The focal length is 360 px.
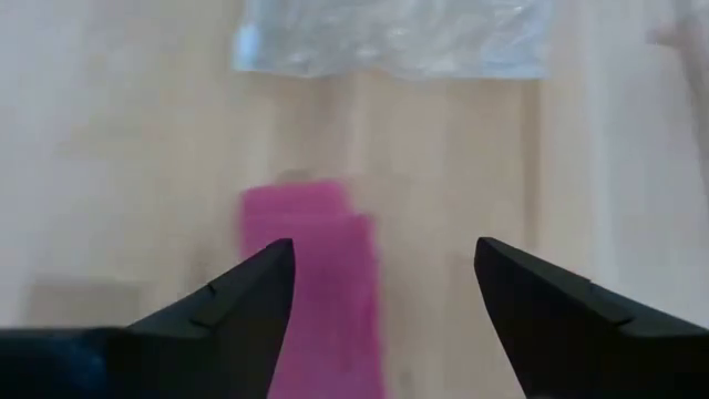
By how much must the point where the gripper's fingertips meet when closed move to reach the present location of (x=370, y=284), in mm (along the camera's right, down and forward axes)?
(-3, 21, 53)

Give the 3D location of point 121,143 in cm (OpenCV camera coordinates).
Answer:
(-10.3, -2.4, 15.7)

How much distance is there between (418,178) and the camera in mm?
178

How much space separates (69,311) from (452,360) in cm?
16.5

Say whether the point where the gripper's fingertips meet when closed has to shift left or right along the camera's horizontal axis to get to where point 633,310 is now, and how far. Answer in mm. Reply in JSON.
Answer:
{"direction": "right", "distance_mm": 39}

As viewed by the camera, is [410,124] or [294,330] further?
[410,124]

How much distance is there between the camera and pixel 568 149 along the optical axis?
0.197 metres

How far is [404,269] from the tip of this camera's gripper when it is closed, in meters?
0.063

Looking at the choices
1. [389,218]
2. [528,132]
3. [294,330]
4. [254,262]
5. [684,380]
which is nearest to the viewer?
[684,380]

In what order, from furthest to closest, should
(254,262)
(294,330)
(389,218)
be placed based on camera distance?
(389,218) → (294,330) → (254,262)

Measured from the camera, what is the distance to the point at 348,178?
17.2 centimetres

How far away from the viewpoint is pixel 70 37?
16.2 cm

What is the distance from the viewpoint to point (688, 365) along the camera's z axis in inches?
1.80

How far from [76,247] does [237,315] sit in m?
0.125

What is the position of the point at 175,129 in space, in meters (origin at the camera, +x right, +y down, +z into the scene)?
(-0.081, -0.031, 0.163)

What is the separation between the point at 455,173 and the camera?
18.2cm

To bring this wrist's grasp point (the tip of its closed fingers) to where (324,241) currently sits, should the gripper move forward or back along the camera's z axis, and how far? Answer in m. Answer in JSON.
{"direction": "forward", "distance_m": 0.051}

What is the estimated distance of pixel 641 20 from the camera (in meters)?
0.224

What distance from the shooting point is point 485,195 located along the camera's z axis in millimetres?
183

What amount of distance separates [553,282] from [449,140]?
0.121 meters

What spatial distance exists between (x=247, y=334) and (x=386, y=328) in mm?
105

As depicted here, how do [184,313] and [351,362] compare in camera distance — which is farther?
[351,362]

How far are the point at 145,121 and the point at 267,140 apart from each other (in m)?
0.055

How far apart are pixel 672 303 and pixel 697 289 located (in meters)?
0.018

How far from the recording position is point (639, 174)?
202 mm

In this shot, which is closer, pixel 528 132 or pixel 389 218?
pixel 389 218

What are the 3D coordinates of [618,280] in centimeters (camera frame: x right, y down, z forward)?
(14.1, 4.5, 18.6)
